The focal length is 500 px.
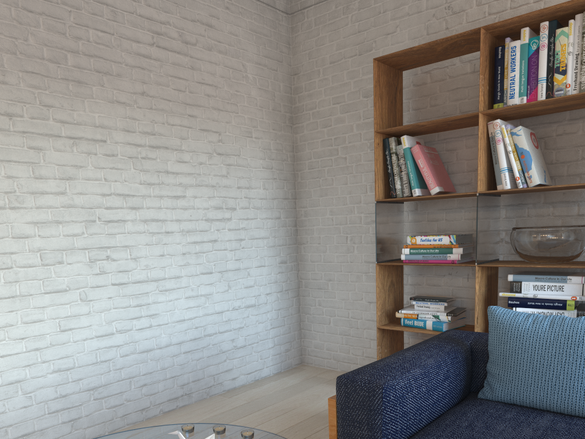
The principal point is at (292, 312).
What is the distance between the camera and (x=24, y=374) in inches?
103

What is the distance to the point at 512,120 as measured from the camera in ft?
9.74

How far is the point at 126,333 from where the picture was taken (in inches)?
120

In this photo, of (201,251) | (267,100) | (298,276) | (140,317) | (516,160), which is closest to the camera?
(516,160)

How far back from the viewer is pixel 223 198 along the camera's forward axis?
11.6 ft

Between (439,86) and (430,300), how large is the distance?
1.39 m

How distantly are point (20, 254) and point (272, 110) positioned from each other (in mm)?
2189

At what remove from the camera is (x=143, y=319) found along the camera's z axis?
3.13 m

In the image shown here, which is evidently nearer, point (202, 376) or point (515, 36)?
point (515, 36)

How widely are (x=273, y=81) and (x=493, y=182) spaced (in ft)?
6.23

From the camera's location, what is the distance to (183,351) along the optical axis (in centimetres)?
338

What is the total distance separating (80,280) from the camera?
2.80 meters

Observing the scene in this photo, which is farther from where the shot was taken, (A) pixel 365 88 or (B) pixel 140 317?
(A) pixel 365 88

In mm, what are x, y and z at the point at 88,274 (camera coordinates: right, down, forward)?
(-1160, -218, 2830)

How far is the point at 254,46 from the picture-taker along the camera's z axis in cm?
365

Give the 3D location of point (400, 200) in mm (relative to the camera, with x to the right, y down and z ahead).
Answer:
(709, -733, 3277)

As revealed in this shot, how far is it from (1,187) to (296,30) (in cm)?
259

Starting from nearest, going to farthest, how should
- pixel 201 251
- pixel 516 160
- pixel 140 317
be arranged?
1. pixel 516 160
2. pixel 140 317
3. pixel 201 251

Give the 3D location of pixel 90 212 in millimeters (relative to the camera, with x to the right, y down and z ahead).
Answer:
(-1140, -561, 2812)

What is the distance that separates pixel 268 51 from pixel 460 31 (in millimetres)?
1416

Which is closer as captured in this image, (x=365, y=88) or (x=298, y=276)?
(x=365, y=88)

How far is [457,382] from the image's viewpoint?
84.1 inches

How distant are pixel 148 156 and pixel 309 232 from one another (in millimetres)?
1490
